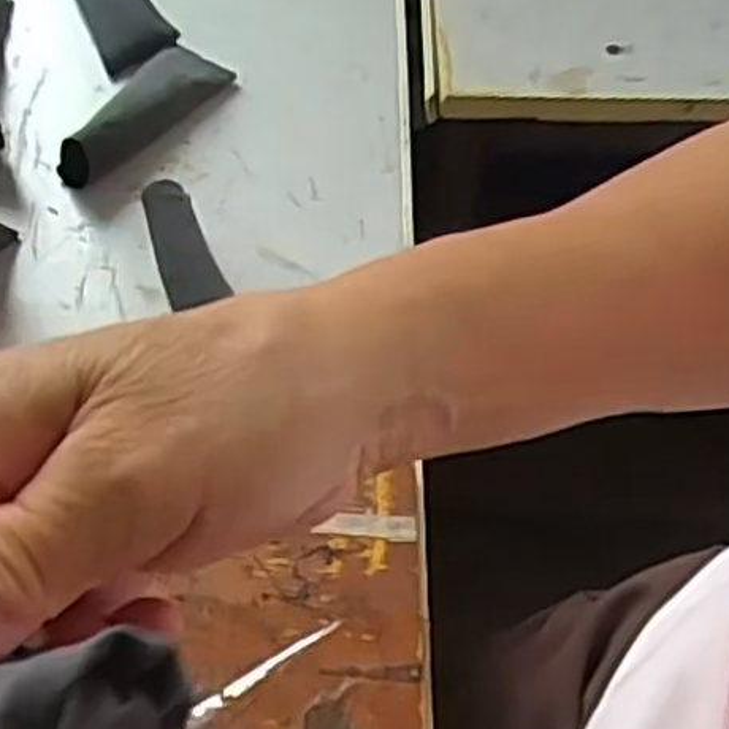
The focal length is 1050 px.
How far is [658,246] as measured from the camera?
0.268 m

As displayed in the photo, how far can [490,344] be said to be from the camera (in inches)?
9.36

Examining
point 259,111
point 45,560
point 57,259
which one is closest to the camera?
point 45,560

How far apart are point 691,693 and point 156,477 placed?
0.863 ft

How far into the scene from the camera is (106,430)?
6.97 inches

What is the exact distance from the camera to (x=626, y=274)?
0.263 m

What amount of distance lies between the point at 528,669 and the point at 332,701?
0.112 metres

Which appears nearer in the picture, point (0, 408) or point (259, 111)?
point (0, 408)

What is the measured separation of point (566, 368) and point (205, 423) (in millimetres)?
107

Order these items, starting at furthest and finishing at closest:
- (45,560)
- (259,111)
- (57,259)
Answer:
(259,111), (57,259), (45,560)

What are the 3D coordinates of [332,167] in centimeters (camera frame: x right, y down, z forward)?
(-1.8, -10.1, 53.8)

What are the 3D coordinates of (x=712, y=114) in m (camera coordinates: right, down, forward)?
(0.177, -0.129, 0.575)

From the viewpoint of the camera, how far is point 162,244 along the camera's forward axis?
47.5 centimetres

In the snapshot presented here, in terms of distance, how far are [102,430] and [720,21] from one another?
1.729ft

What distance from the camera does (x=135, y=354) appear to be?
0.186 metres

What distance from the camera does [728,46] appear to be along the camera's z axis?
0.597m

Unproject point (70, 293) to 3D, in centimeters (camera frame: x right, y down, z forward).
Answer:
(-14.2, -3.4, 49.0)

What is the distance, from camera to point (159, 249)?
0.475m

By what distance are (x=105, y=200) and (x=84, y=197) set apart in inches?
0.43

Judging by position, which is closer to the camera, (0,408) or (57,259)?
(0,408)

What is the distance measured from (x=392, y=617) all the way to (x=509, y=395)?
7.34 inches

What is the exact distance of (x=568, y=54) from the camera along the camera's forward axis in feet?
1.918

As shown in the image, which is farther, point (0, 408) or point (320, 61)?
point (320, 61)
